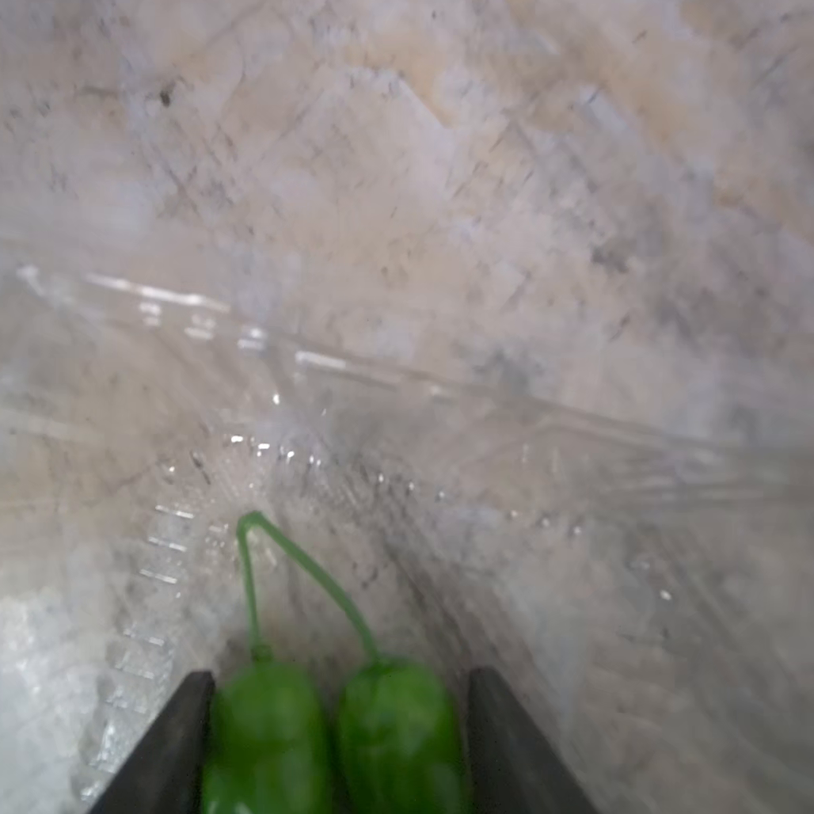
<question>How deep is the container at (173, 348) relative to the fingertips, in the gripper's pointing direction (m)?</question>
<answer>0.039m.</answer>
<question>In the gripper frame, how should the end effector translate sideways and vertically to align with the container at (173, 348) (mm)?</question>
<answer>Left by 35mm, up by 50mm.</answer>
